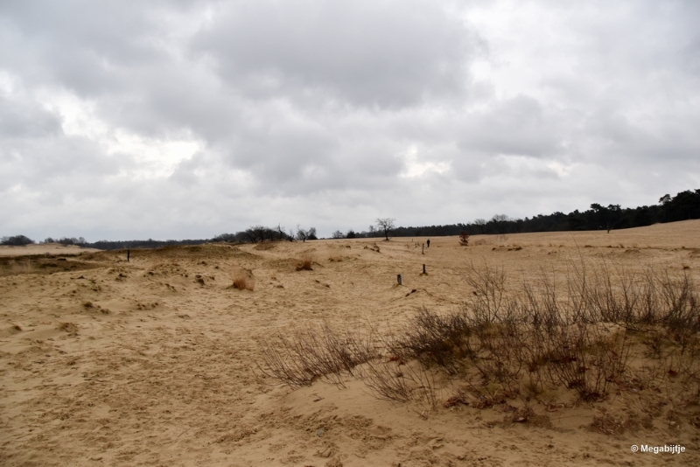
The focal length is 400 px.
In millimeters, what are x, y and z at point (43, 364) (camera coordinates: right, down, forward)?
(-5688, 2426, 7473)

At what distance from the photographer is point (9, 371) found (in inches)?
275

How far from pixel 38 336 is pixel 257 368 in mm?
4985

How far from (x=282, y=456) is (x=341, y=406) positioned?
105 centimetres

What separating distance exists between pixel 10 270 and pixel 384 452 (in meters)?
20.4

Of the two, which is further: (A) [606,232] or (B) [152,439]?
(A) [606,232]

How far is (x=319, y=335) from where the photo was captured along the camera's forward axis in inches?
393

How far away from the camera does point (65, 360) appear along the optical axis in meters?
7.75

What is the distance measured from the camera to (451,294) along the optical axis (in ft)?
51.0

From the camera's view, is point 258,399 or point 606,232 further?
point 606,232

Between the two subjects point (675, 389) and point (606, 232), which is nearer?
point (675, 389)

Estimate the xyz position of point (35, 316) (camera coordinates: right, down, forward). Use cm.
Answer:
(-804, 211, 1030)

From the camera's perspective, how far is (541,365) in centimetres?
475

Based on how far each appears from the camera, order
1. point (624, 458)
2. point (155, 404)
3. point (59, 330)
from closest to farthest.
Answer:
point (624, 458) < point (155, 404) < point (59, 330)

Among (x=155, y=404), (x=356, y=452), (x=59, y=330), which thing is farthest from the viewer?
(x=59, y=330)

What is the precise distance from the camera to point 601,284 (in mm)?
15867

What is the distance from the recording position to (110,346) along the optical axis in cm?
881

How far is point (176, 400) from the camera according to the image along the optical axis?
6418mm

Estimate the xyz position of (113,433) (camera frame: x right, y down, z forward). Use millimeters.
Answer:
(-3114, 2630, 5301)

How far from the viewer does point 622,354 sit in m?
4.65

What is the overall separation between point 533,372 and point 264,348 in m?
6.46

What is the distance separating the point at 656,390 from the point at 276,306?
12.0 m

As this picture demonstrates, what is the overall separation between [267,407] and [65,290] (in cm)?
986
